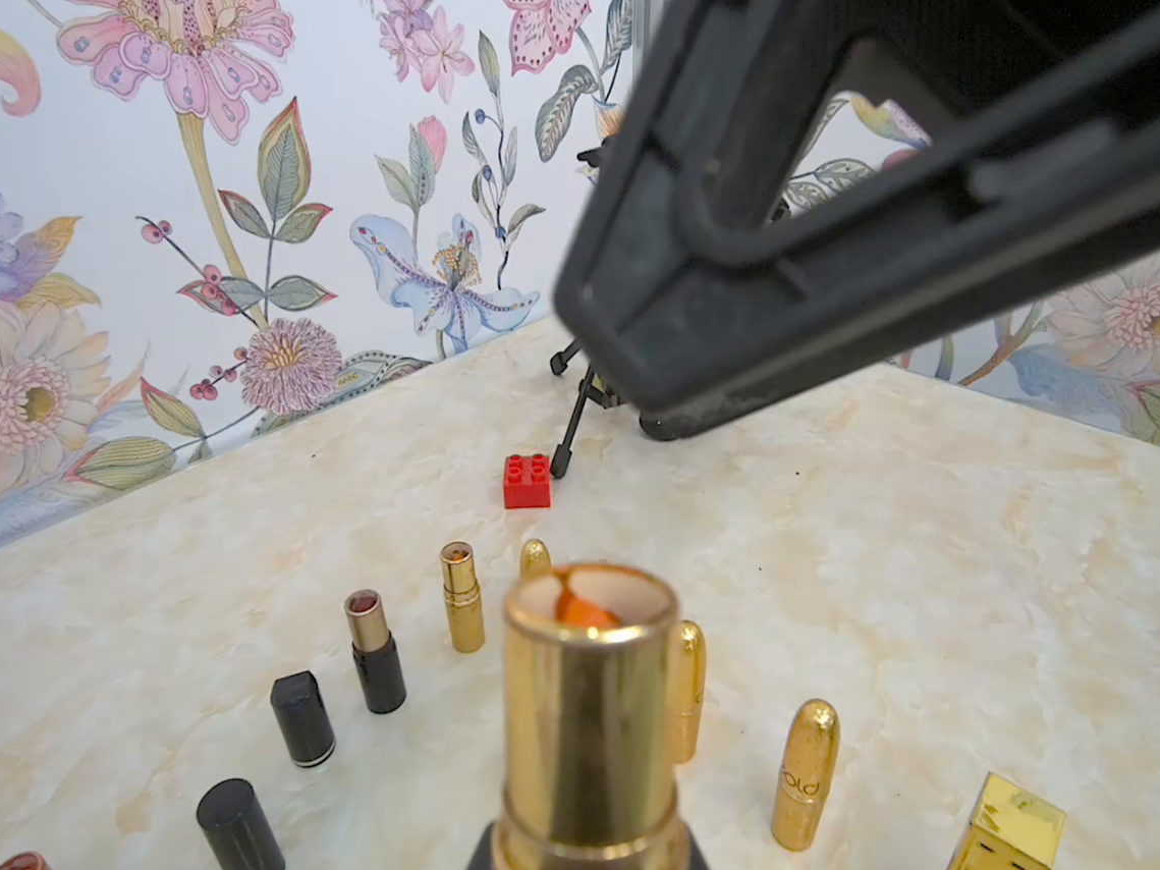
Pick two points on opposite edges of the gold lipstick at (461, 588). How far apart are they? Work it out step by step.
True span ≈ 6.0 cm
Edge pixels: (457, 541), (467, 652)
Apparent span = √((467 − 457)² + (652 − 541)²) = 111 px
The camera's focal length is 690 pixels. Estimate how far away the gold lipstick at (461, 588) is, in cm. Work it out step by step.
Depth = focal length × true span / apparent span = 690 × 6.0 / 111 = 37.3 cm
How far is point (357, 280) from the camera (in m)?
0.623
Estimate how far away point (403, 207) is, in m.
0.634
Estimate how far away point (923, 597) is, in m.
0.407
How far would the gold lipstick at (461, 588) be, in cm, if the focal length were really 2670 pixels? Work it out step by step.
Depth = focal length × true span / apparent span = 2670 × 6.0 / 111 = 144.3 cm
